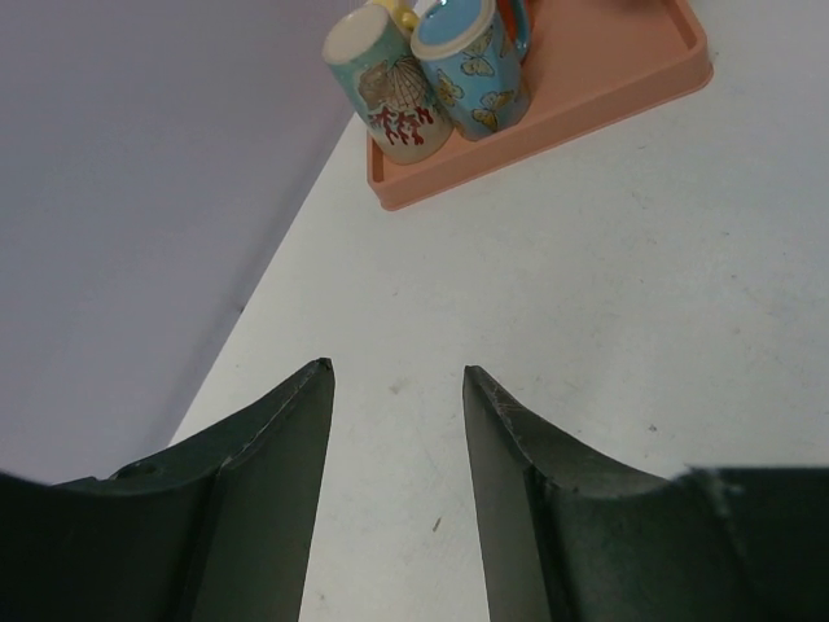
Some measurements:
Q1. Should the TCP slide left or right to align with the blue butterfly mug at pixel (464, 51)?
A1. right

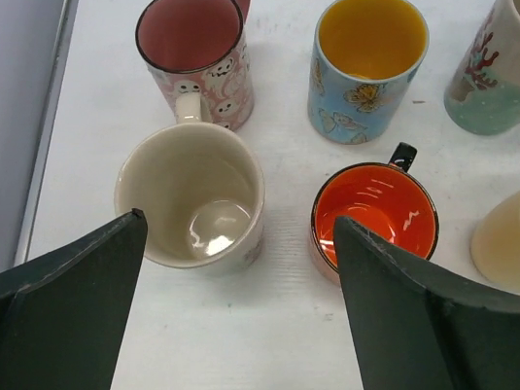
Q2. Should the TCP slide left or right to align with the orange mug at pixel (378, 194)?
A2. right

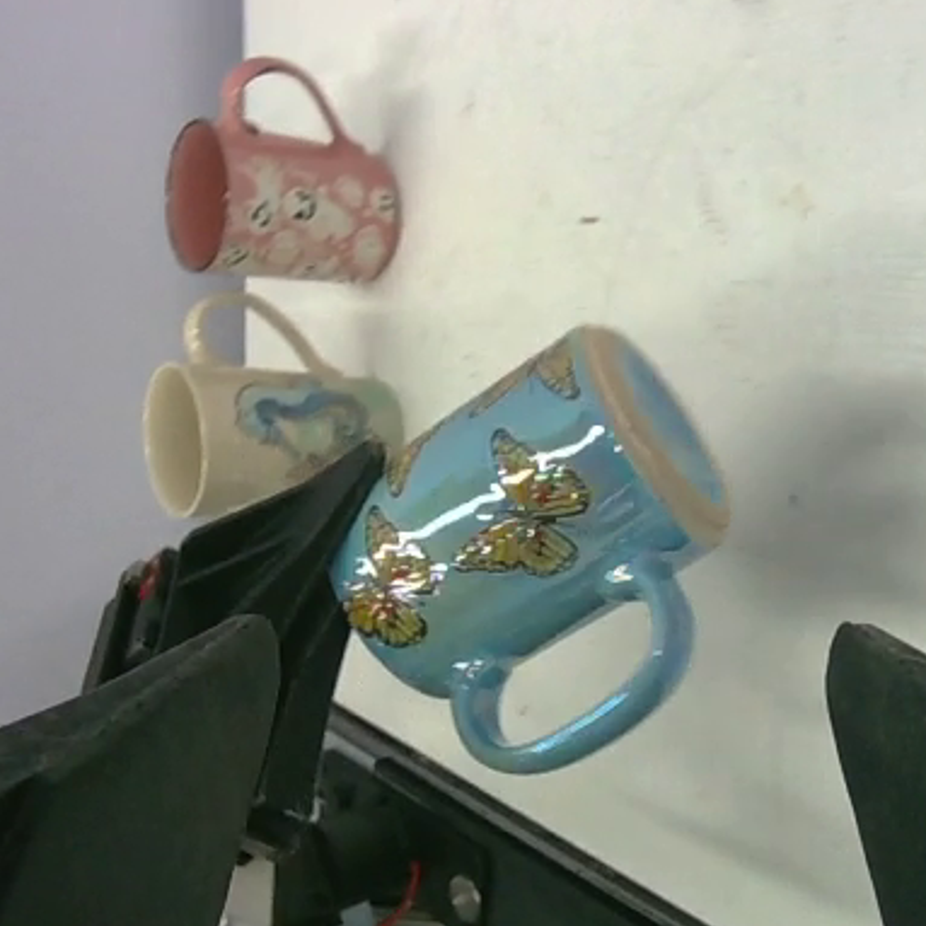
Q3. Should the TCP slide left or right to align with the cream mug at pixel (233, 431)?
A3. left

